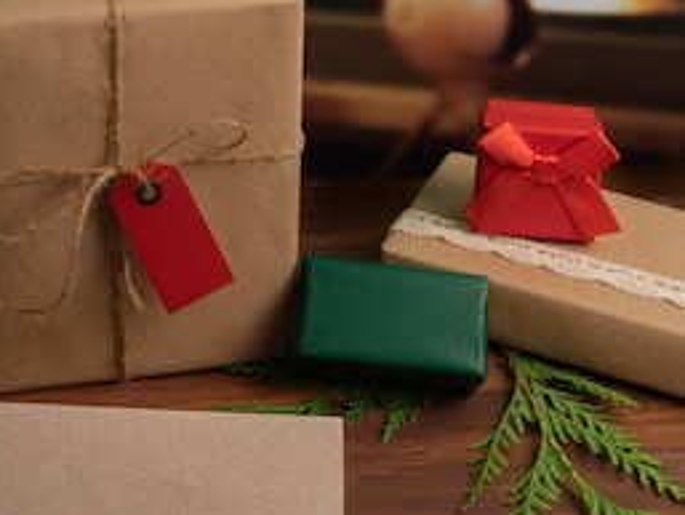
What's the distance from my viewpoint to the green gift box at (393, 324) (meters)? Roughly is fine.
1.5m
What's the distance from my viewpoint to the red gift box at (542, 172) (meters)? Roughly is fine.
1.6m
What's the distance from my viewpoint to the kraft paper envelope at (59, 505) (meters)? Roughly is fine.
1.3m
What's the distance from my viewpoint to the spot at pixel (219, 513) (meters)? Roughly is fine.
1.3m
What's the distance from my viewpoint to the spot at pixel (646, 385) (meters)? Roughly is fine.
1.6m
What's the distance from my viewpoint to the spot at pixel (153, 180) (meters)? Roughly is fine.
1.5m
